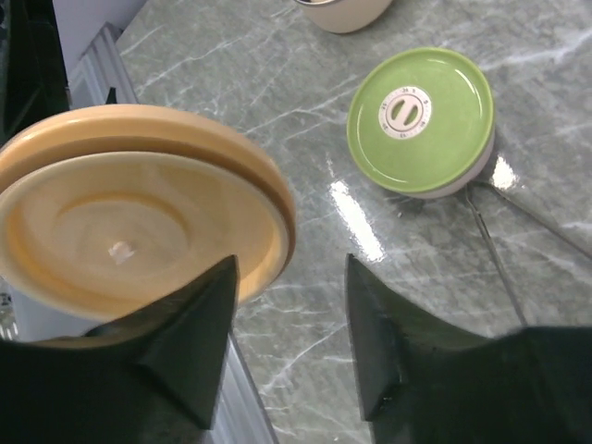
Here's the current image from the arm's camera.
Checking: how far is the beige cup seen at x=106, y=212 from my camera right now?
132 mm.

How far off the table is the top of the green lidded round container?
75 mm.

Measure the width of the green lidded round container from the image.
113 mm.

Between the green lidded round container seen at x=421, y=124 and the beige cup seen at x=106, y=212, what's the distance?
239 mm.

